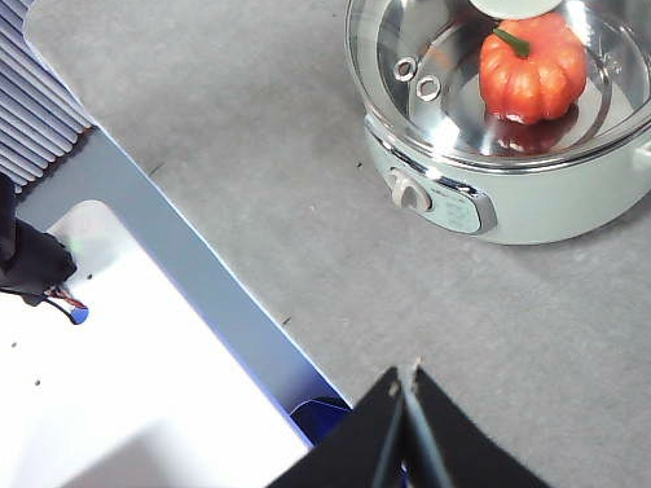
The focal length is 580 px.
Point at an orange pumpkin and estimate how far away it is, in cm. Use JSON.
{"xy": [533, 69], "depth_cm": 41.2}
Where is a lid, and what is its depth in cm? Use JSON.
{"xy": [641, 14], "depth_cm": 43.5}
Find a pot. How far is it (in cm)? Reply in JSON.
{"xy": [493, 180], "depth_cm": 36.8}
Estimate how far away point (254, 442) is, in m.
0.463
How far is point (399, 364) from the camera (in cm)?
46.7
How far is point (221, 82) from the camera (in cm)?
60.5
